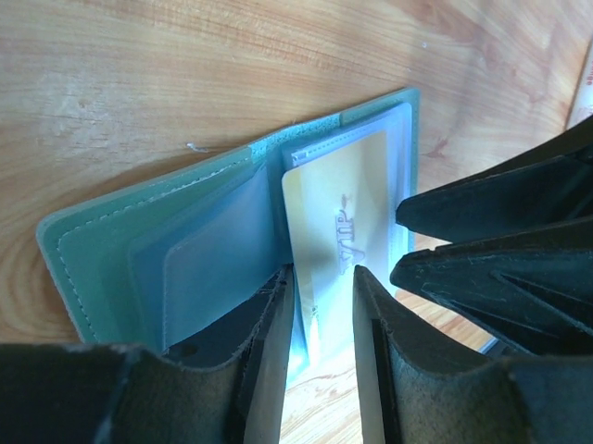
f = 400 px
**Question:** Forward distance along the tool axis, fingertips to the golden credit card at pixel (337, 208)? No need to be exact.
**Answer:** 2 cm

